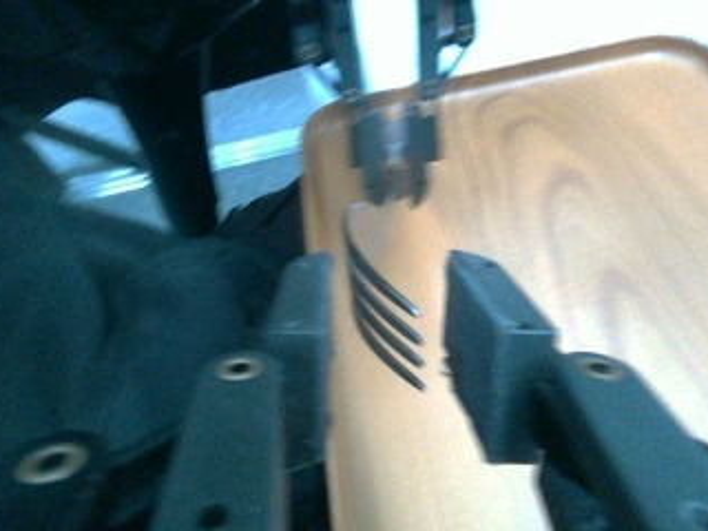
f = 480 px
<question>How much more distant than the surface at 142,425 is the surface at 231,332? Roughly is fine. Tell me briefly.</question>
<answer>The surface at 231,332 is farther by 4 cm.</answer>
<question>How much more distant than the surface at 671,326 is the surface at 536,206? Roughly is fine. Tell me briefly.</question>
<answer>The surface at 536,206 is farther by 5 cm.</answer>
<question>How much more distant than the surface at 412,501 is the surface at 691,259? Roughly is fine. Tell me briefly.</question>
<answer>The surface at 691,259 is farther by 4 cm.</answer>
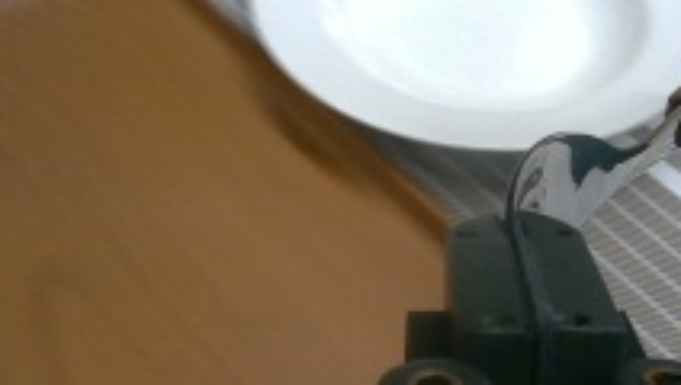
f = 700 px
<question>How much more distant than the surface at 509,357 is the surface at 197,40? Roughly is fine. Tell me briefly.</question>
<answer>The surface at 197,40 is farther by 26 cm.</answer>
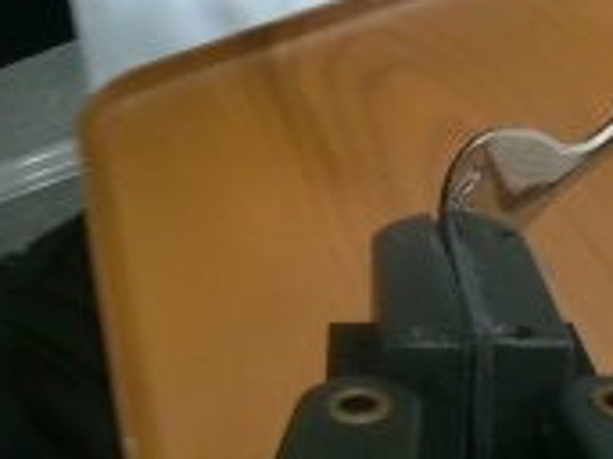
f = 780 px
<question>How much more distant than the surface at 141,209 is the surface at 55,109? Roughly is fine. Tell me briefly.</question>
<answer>The surface at 55,109 is farther by 139 cm.</answer>
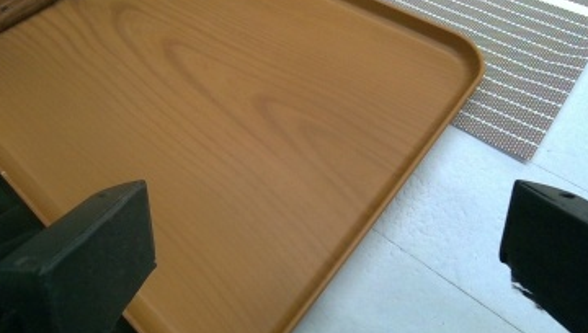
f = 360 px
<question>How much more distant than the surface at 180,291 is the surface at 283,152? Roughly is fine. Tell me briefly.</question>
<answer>The surface at 283,152 is farther by 4 cm.</answer>
